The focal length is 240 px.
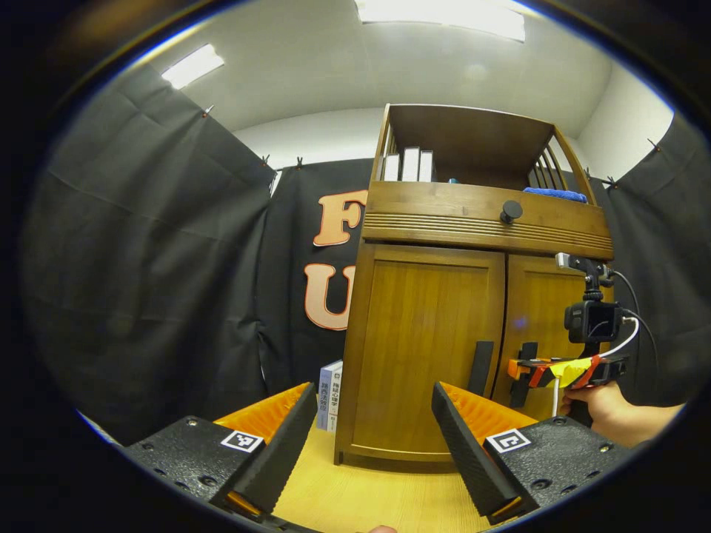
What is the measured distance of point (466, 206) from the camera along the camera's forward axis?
391mm

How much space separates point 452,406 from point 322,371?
596 millimetres

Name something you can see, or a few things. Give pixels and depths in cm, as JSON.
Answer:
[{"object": "knobbed drawer", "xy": [486, 218], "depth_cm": 37.4}, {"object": "cabinet", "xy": [423, 340], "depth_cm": 36.2}]

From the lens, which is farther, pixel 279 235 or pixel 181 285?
pixel 279 235

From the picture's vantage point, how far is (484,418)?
0.275 ft

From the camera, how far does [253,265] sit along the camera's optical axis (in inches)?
43.43

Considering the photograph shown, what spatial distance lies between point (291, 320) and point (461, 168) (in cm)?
110.0

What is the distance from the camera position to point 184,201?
0.792 meters

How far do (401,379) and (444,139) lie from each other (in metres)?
0.863

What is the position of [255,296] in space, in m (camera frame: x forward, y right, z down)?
(1.105, -0.501, 0.167)

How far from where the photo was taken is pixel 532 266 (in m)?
0.342

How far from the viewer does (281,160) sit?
1.454 meters

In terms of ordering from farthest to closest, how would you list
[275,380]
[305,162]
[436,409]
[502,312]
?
[305,162]
[275,380]
[502,312]
[436,409]

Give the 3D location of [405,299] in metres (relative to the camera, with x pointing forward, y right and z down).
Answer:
(0.386, 0.083, 0.063)

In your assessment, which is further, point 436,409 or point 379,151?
point 379,151

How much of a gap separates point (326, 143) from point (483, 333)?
1.615m

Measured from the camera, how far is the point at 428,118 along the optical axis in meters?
0.628

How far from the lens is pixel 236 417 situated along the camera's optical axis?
0.273 ft
